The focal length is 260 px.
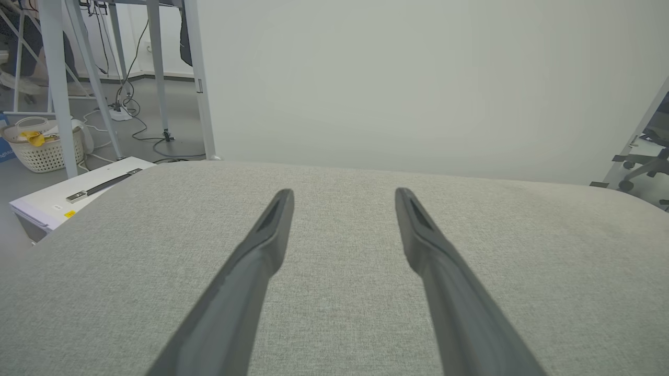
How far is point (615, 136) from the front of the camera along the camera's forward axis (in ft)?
2.027

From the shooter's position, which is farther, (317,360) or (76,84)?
(76,84)

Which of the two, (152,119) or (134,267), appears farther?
(152,119)

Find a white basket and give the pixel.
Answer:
(38, 151)

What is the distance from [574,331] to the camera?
0.214 meters

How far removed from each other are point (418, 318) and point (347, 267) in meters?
0.077

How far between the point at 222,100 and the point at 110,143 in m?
0.914

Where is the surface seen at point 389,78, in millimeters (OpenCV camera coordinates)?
(128, -231, 576)

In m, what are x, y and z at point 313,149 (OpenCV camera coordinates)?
(-0.051, -0.081, 0.671)

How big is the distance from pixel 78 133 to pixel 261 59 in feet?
3.003

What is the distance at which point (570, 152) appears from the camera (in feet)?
2.116

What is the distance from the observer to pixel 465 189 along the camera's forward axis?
42.4 cm

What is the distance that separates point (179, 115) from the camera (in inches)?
62.66

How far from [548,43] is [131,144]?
1.564 m

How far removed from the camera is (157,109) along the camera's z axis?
1.654 metres

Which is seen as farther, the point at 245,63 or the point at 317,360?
the point at 245,63

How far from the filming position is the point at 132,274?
0.744ft

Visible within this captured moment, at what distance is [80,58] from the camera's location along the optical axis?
1694 millimetres
